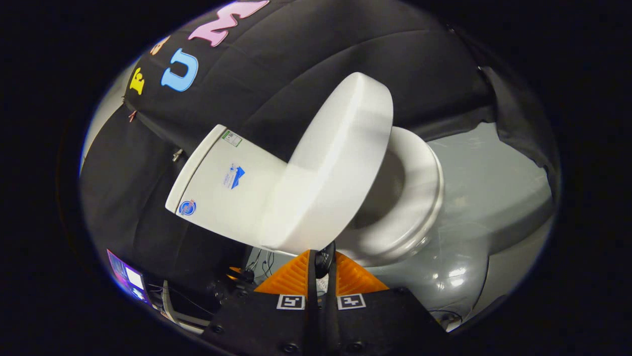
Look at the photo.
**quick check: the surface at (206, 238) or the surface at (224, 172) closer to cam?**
The surface at (224, 172), I think.

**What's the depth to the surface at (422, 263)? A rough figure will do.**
Maybe 0.34 m.

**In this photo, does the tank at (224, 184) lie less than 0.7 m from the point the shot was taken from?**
Yes.

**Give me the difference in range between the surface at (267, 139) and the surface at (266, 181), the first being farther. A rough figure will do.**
0.34 m more distance.

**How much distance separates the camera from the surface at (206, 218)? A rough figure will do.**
0.34 m.

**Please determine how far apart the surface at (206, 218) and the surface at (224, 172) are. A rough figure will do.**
I'd say 0.15 m.

